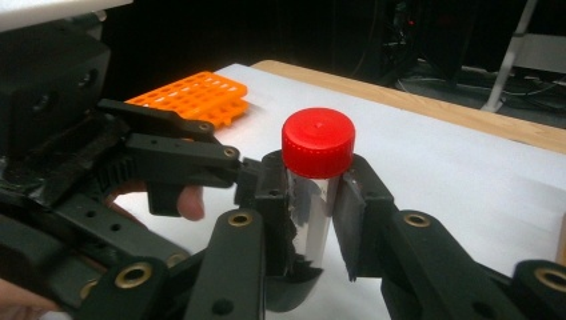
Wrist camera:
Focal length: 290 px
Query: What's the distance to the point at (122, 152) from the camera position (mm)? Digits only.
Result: 141
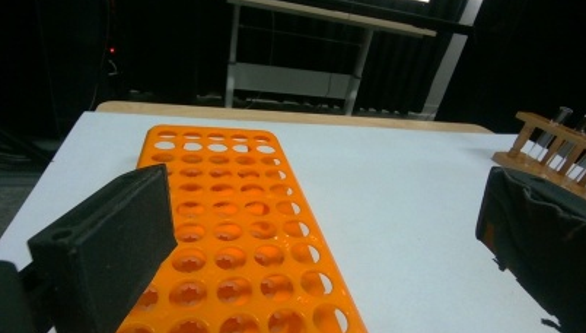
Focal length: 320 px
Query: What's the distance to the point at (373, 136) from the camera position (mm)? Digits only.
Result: 513
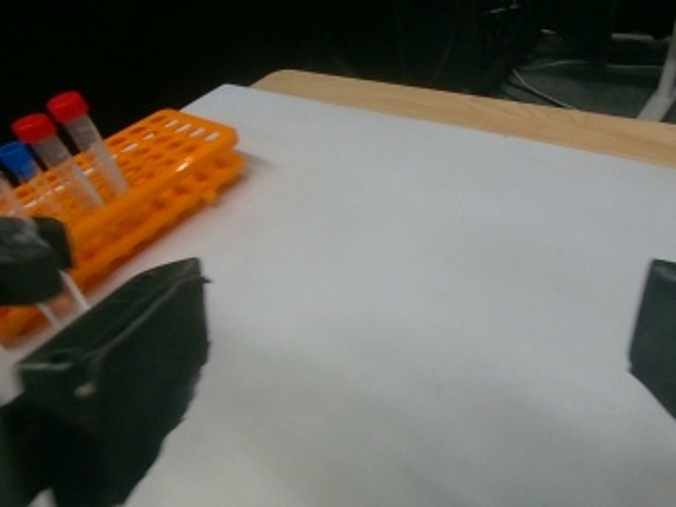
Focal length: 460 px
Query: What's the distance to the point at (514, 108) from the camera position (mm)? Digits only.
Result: 464
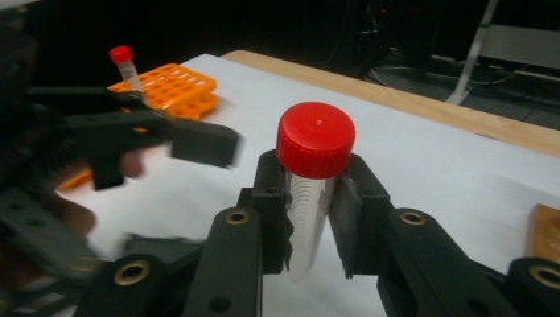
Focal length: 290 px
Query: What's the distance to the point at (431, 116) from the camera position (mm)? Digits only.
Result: 430
